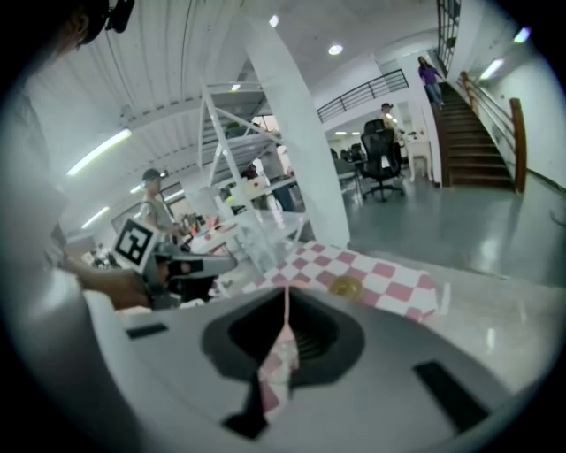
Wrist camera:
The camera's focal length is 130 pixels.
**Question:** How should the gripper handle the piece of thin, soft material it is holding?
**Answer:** Grip it gently and avoid tearing it

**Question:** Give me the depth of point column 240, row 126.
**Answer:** 966 millimeters

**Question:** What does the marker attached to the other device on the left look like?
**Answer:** It is a square black-and-white marker with a blocky pattern and a white border.

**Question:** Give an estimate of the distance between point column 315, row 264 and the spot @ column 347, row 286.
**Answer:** 204 millimeters

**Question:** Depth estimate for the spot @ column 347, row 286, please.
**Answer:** 412 millimeters

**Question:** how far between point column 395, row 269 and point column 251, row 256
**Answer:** 1379 millimeters

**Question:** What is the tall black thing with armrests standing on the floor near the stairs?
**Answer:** An office chair

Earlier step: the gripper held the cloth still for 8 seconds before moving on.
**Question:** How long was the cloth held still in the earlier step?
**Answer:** The cloth was held still for 8 seconds.

